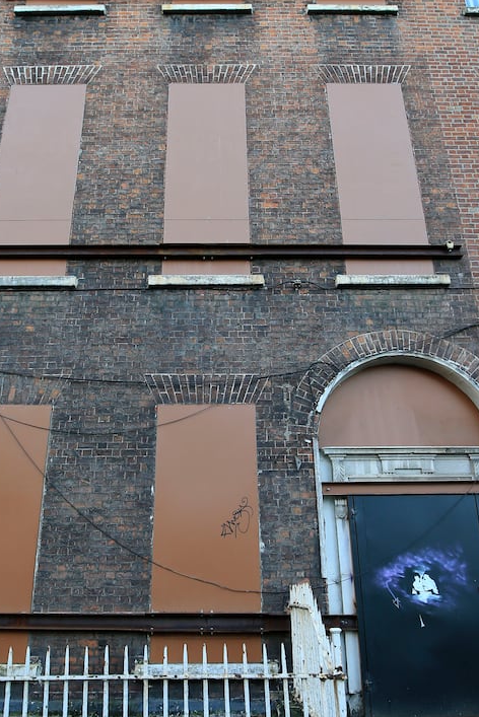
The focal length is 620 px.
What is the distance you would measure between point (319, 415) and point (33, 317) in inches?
150

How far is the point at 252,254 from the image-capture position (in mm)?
8305

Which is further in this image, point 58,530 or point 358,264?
point 358,264

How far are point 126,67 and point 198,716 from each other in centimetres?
900

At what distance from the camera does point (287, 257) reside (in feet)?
27.3

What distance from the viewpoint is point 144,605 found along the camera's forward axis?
6.40m

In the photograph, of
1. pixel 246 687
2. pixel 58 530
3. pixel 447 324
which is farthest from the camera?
pixel 447 324

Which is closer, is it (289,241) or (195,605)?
(195,605)

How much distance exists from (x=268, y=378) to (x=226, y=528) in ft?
6.23

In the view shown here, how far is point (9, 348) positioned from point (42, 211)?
2.13 metres

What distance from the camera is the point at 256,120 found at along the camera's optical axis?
9.38m

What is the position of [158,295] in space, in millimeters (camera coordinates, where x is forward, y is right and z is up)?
(8037, -1051, 794)

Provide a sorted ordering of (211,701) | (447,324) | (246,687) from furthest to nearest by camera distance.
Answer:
(447,324), (211,701), (246,687)

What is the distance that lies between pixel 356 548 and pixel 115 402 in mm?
3316

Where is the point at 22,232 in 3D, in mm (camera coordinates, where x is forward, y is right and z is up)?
(8441, -2945, 1684)

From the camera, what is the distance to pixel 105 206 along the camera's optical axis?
28.4 ft

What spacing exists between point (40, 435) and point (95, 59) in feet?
20.2

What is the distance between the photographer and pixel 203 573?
6567 millimetres

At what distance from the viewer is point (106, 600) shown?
642 cm

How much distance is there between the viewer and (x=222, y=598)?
6467 mm

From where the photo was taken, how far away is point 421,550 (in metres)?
6.97

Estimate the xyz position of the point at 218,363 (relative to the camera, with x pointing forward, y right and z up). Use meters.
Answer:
(7.64, -0.26, -0.08)

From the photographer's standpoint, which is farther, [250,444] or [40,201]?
[40,201]
